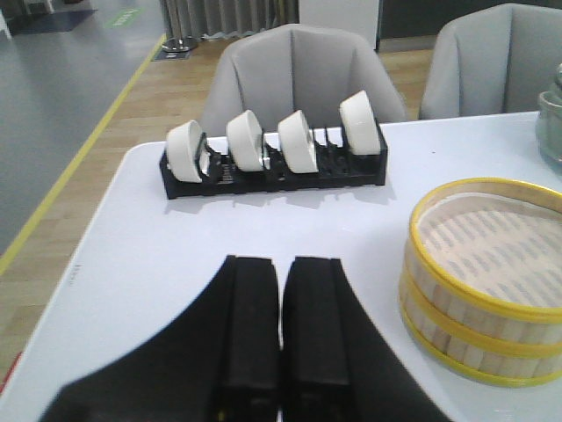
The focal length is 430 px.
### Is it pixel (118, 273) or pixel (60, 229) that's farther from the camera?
pixel (60, 229)

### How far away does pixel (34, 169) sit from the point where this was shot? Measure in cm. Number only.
240.1

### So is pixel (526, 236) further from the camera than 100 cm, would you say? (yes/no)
No

